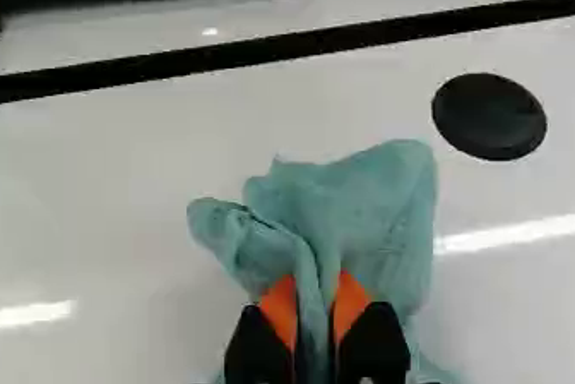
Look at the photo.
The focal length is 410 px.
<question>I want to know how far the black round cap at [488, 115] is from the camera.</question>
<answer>12.9 inches</answer>
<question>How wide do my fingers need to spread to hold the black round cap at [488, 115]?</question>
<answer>3.5 inches</answer>
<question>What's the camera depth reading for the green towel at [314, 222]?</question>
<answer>6.0 inches</answer>
